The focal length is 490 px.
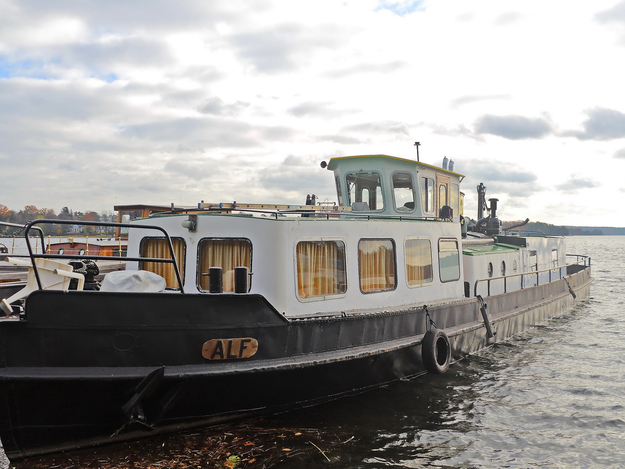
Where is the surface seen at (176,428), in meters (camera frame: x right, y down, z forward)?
(-1.67, 2.38, 5.99)

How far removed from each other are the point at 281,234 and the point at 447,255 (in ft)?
14.9

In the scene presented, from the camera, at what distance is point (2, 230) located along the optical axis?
6166 millimetres

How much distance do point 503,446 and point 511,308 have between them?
6.72m

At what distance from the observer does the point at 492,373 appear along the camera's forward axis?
9948 millimetres

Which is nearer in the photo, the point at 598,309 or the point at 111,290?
the point at 111,290

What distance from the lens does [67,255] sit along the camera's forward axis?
5259 millimetres

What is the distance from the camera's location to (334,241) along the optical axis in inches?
296

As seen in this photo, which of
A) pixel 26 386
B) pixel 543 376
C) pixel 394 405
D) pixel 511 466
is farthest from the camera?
pixel 543 376

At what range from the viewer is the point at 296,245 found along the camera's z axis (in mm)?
6931

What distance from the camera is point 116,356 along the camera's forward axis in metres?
5.51

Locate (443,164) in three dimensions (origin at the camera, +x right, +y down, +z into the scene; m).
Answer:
(3.59, -1.91, 13.43)

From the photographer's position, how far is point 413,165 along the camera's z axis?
10220mm

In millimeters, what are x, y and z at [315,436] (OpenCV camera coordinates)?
(38, 2631, 6383)

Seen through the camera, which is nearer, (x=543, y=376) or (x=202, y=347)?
(x=202, y=347)

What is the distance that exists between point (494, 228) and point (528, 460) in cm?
1070

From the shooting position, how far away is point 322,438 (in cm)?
635

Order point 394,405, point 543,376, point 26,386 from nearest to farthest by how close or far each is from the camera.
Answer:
point 26,386, point 394,405, point 543,376

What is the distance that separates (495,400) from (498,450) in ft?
6.44

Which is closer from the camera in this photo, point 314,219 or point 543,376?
point 314,219

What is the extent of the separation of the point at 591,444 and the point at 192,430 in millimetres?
5591

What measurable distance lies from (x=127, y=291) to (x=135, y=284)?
0.46 feet

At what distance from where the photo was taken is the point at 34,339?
5.26 m
